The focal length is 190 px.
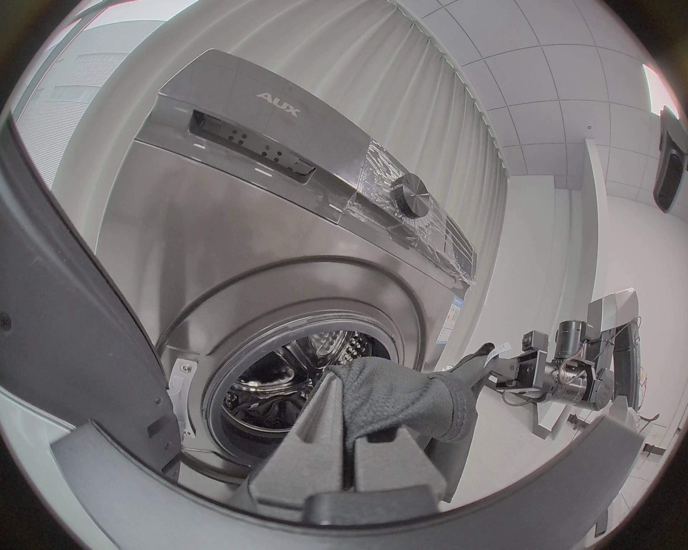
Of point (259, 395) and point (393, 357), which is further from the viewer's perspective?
point (259, 395)

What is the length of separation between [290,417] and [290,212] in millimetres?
458

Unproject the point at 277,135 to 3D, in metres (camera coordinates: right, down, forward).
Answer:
(-0.057, -0.119, 0.130)

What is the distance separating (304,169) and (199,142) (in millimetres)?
97

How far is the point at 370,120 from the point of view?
0.731m

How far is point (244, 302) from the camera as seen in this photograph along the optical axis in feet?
0.545

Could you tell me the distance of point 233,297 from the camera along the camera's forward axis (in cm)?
15.9

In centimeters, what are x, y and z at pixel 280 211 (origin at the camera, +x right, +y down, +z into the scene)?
(-5.8, -5.7, 15.8)

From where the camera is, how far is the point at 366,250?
0.214m

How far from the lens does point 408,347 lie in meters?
0.324

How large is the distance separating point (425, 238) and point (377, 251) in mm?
87

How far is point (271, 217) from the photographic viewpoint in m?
0.156

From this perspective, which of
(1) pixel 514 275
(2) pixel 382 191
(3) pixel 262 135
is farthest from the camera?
(1) pixel 514 275

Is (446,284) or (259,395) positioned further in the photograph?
(259,395)

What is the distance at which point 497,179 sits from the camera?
1693 millimetres

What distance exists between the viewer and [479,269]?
1740 mm

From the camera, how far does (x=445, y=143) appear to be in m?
1.042

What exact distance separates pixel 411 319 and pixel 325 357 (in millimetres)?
408

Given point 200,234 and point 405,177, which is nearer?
point 200,234

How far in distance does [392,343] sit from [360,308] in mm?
98

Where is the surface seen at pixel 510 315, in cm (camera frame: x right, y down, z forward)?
(203.0, 50.9, 174.7)

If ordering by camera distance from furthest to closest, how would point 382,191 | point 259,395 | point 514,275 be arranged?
point 514,275, point 259,395, point 382,191

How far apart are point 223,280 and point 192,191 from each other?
0.265 feet
